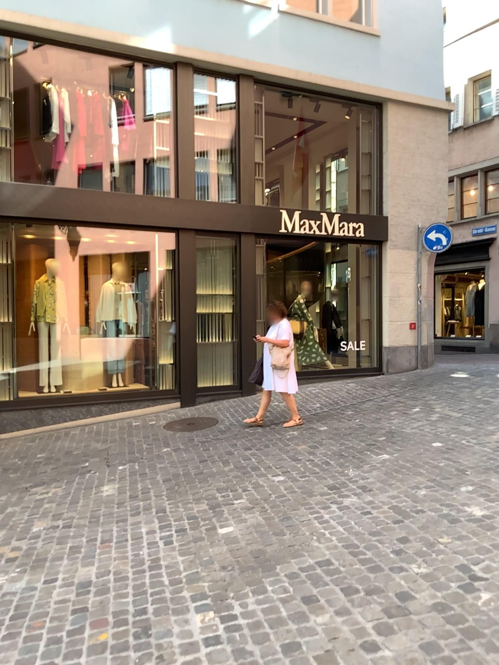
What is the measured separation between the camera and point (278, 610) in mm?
2619

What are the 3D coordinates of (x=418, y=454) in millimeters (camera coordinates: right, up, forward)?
(1485, -1097, 4898)

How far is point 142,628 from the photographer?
2.58 metres

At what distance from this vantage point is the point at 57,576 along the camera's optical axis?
10.6 feet

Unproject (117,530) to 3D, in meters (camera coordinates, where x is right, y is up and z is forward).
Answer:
(-0.94, -1.41, 3.91)

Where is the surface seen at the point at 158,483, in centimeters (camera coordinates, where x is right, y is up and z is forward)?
(-82, -137, 495)

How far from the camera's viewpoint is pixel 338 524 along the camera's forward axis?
3568 mm

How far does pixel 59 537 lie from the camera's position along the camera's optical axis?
152 inches

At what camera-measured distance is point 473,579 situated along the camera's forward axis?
2.70m

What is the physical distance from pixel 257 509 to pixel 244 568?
930 millimetres

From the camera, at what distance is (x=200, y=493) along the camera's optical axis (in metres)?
4.55

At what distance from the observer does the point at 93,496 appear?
15.5ft

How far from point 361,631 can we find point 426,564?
69 cm

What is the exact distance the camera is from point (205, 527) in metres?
3.80
